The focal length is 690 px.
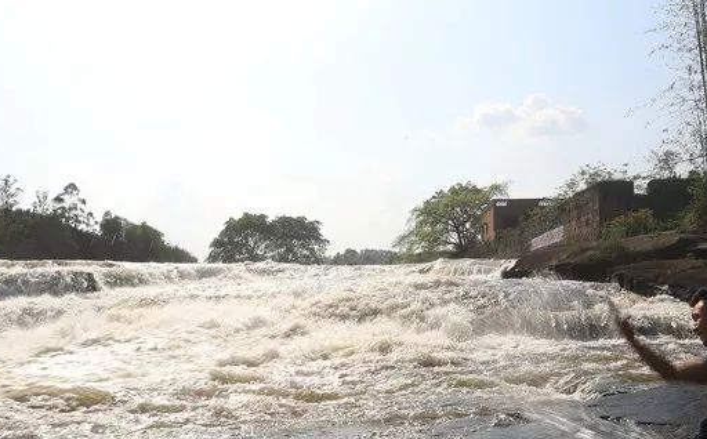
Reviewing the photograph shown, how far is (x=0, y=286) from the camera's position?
46.1ft

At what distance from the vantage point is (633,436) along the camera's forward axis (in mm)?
4747

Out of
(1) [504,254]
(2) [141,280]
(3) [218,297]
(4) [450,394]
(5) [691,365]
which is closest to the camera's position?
(5) [691,365]

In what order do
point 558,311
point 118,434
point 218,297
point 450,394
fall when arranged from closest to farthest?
point 118,434 < point 450,394 < point 558,311 < point 218,297

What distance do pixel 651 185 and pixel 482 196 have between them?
56.7ft

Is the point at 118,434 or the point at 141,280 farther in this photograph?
the point at 141,280

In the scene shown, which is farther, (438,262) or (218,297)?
(438,262)

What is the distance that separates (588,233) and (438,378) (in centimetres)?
1462

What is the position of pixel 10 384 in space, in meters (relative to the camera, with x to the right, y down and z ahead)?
(-3.78, 1.82, 7.12)

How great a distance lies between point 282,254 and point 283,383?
5298 cm

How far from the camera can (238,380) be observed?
24.0 ft

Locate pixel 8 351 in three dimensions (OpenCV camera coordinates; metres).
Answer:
(-5.25, 2.01, 9.88)

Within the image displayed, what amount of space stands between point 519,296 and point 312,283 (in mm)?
4977

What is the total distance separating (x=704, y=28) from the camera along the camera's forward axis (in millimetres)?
17467

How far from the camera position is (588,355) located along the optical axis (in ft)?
27.9

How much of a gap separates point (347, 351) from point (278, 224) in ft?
170

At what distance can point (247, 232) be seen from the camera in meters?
59.9

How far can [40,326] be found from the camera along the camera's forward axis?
464 inches

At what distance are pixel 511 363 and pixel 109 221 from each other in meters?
46.2

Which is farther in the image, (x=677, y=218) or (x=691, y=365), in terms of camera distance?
(x=677, y=218)

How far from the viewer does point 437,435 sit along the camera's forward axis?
4.86 metres

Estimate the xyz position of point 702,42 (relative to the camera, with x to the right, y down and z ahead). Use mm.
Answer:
(8135, -4156, 17597)

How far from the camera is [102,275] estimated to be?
616 inches
